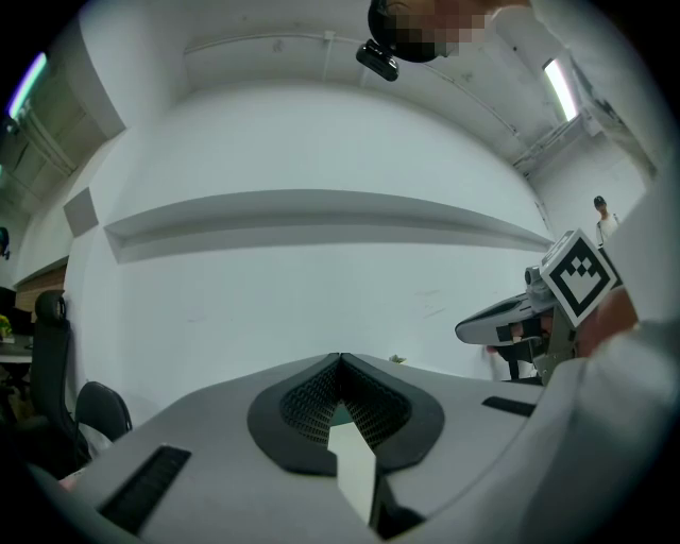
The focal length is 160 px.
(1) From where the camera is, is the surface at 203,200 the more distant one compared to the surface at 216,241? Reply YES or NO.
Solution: NO
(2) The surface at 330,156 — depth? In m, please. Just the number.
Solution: 0.610
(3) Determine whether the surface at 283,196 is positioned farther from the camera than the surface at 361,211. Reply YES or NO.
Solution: NO
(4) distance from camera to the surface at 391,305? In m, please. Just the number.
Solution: 0.671
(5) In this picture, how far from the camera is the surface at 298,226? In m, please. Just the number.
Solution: 0.672
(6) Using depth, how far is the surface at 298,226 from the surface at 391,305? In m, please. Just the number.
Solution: 0.533
